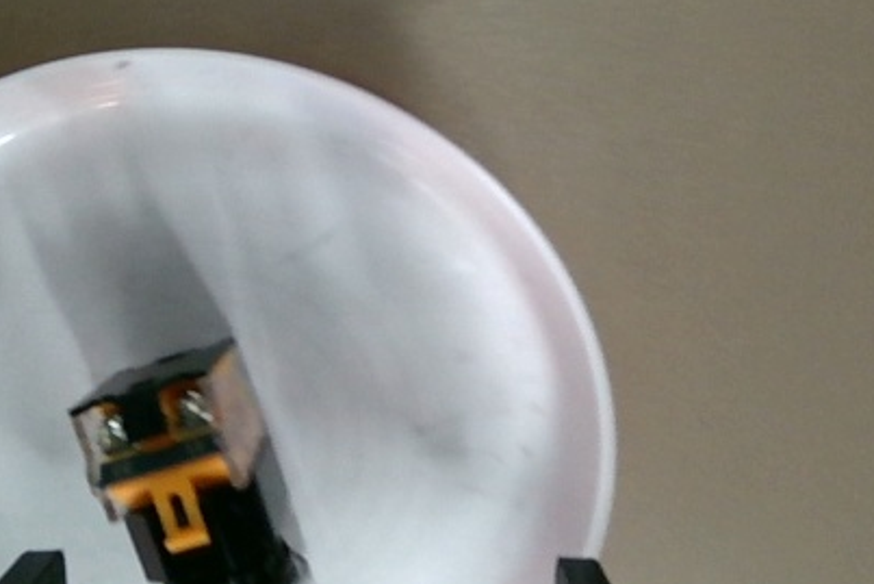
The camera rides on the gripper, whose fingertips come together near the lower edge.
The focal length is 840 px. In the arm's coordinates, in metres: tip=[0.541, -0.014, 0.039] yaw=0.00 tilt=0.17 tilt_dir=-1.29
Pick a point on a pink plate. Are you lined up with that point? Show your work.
Pink plate: pixel (434, 294)
Spot straight below the gripper: (319, 466)
Offset right in the image ≈ 0.028 m
Offset up in the image ≈ 0.044 m
Image right, in the arm's axes = (cos(yaw), sin(yaw)) = (cos(0.00), sin(0.00)) = (1.000, 0.000)
Image up, in the arm's axes = (-sin(yaw), cos(yaw)) = (0.000, 1.000)
Move = offset right · image right + offset up · image up = 0.028 · (1.000, 0.000) + 0.044 · (0.000, 1.000) = (0.028, 0.044) m
New position = tip + move = (0.541, -0.014) + (0.028, 0.044) = (0.569, 0.030) m
Length of the move = √(0.028² + 0.044²) = 0.052 m
Lined up (within 0.02 m)? 0.052 ≥ 0.02, so no
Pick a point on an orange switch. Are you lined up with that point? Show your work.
Orange switch: pixel (191, 509)
Spot straight below the gripper: (319, 466)
Offset right in the image ≈ -0.025 m
Offset up in the image ≈ 0.011 m (as if seen from straight overhead; perspective puts the point's pixel below the landing spot)
Image right, in the arm's axes = (cos(yaw), sin(yaw)) = (cos(0.00), sin(0.00)) = (1.000, 0.000)
Image up, in the arm's axes = (-sin(yaw), cos(yaw)) = (0.000, 1.000)
Move = offset right · image right + offset up · image up = -0.025 · (1.000, 0.000) + 0.011 · (0.000, 1.000) = (-0.025, 0.011) m
New position = tip + move = (0.541, -0.014) + (-0.025, 0.011) = (0.516, -0.003) m
Length of the move = √((-0.025)² + 0.011²) = 0.027 m
Lined up (within 0.02 m)? 0.027 ≥ 0.02, so no
